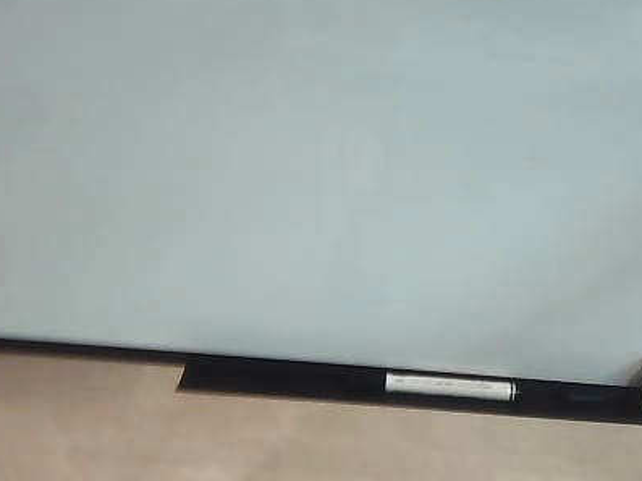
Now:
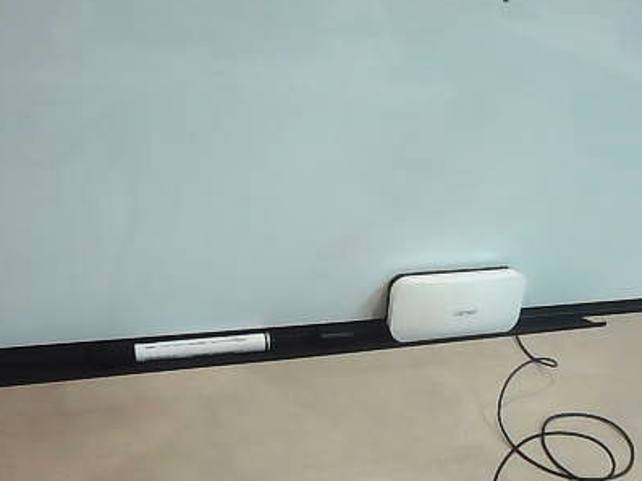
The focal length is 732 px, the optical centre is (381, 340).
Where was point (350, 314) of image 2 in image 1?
[604, 379]
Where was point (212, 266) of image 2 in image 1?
[475, 315]
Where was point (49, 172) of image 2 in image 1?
[345, 214]
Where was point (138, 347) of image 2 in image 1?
[389, 377]
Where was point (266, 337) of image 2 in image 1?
[511, 387]
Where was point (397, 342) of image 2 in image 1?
out of view
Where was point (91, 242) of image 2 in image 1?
[368, 278]
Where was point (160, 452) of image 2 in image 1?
hidden
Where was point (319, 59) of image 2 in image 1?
[640, 130]
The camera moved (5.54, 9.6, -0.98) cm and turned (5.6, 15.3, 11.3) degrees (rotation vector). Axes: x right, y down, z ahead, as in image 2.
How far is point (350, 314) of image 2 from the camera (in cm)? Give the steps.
Match in image 1: (604, 379)
Lens distortion: small
With the camera's turn undone = (604, 379) rotated by (-5.6, -15.3, -11.3) degrees = (414, 424)
Disparity in y = 424 - 314 = 110 px
Pixels from centre = 424 - 340 = 84 px
Depth = (focal length * move down - pixels from centre * move ahead) / disparity = (732 * 9.6 - 84 * (-0.98)) / 110 = (7027.2 - (-82.32)) / 110 = 7109.52 / 110 = 64.6 cm
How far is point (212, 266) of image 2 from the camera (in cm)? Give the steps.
Match in image 1: (475, 315)
Lens distortion: small
With the camera's turn undone = (475, 315) rotated by (-5.6, -15.3, -11.3) degrees = (280, 388)
Disparity in y = 388 - 266 = 122 px
Pixels from centre = 388 - 340 = 48 px
Depth = (focal length * move down - pixels from centre * move ahead) / disparity = (732 * 9.6 - 48 * (-0.98)) / 122 = (7027.2 - (-47.04)) / 122 = 7074.24 / 122 = 58.0 cm
